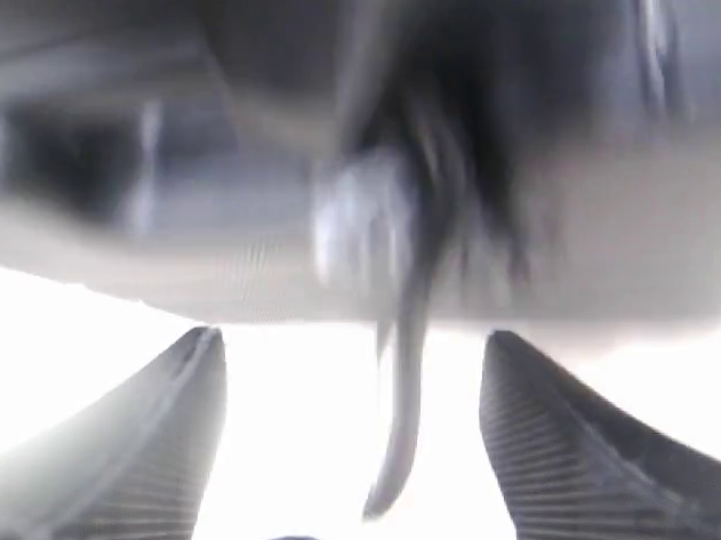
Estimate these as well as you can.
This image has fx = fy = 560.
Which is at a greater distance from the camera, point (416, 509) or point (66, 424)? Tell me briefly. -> I think point (416, 509).
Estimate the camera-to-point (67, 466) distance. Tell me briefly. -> The depth is 7 cm.
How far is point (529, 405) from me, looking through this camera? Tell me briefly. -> 9 cm, roughly.
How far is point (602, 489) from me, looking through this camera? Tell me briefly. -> The depth is 7 cm.
